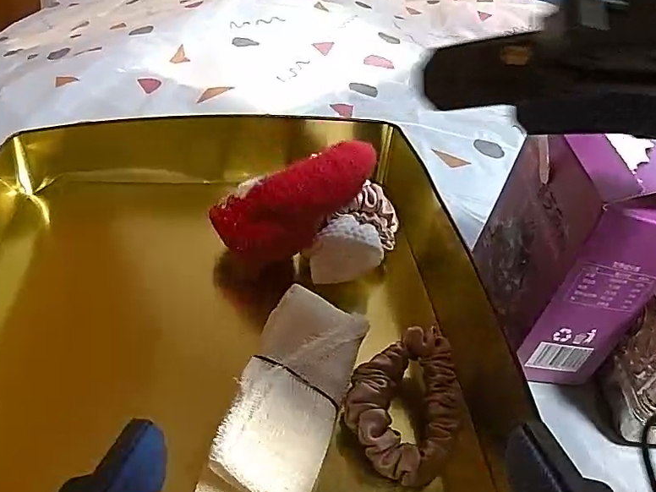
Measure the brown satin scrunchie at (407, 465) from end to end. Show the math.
Actual span: about 5.7 cm
Endpoints: (374, 356), (448, 455)
Span in pixels = sqrt((448 - 374)^2 + (455 - 356)^2) = 124 px
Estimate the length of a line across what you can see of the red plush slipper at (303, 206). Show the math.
Actual span: about 3.9 cm
Endpoints: (284, 168), (317, 233)
Span in pixels = sqrt((317 - 284)^2 + (233 - 168)^2) = 73 px
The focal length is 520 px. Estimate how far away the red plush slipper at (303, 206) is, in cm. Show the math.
Depth = focal length * actual span / span in pixels = 520 * 3.9 / 73 = 27.8 cm
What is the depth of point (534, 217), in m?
0.25
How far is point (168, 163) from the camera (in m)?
0.35
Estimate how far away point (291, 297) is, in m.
0.24
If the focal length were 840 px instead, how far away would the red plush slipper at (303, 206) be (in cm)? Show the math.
Depth = focal length * actual span / span in pixels = 840 * 3.9 / 73 = 44.9 cm
